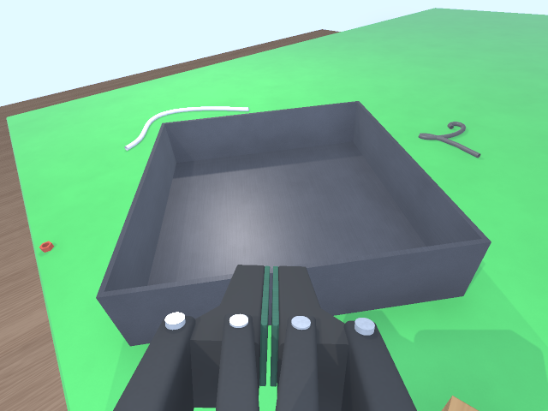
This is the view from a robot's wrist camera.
Work out how far the bin at 285,217 is from the camera's viewpoint. Give it in inches. Leave out the unit.
12.5
Which sits closer to the camera, point 248,69 or the nut at 46,247, in this frame?
nut at 46,247
Let me know the depth of point 121,112. Give it in inches. Leave out the unit.
23.1
which one closer to camera, point 69,362 or point 238,164?
point 69,362
Which lies at a shorter distance from the camera: point 150,335 or point 438,75?
point 150,335
